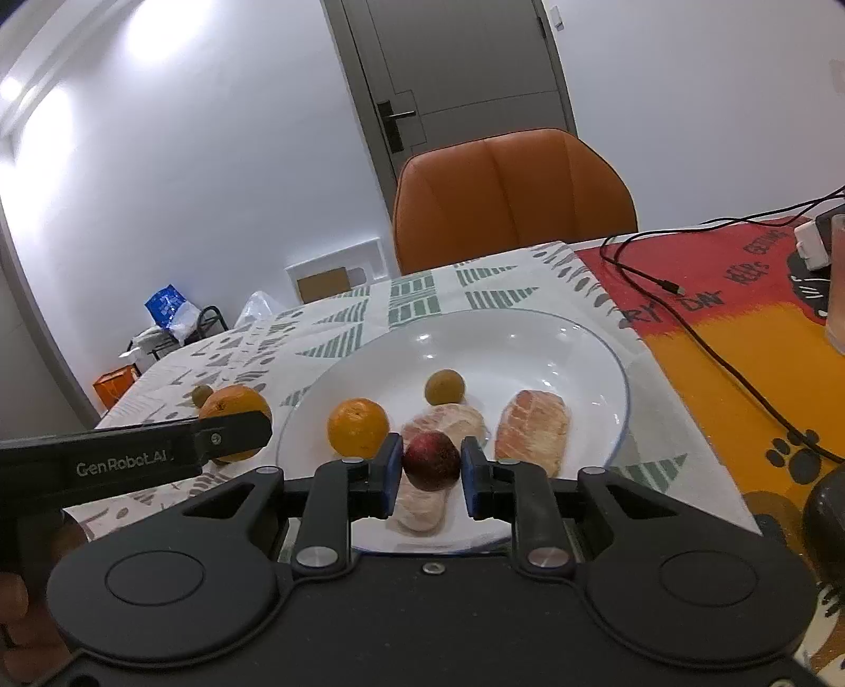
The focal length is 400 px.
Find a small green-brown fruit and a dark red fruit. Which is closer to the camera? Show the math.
Small green-brown fruit: at (445, 387), depth ≈ 25.3 cm
Dark red fruit: at (431, 461), depth ≈ 11.8 cm
Compare the depths: 11.8 < 25.3
Answer: dark red fruit
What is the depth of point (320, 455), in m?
0.231
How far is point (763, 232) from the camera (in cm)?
39.1
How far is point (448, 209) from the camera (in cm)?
70.2
